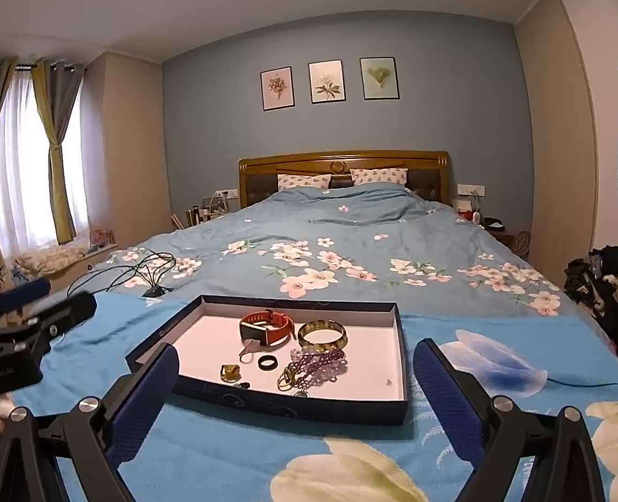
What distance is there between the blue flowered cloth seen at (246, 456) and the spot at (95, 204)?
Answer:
Around 2.87 meters, point to point.
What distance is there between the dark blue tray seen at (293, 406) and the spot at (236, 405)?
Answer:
Around 0.06 meters, point to point.
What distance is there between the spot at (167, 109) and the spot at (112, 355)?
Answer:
Around 3.13 meters, point to point.
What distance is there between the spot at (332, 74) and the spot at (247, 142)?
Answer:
Around 1.00 meters, point to point.
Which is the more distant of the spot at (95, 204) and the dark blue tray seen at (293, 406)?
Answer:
the spot at (95, 204)
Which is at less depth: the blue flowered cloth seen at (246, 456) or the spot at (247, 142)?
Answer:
It looks like the blue flowered cloth seen at (246, 456) is nearer.
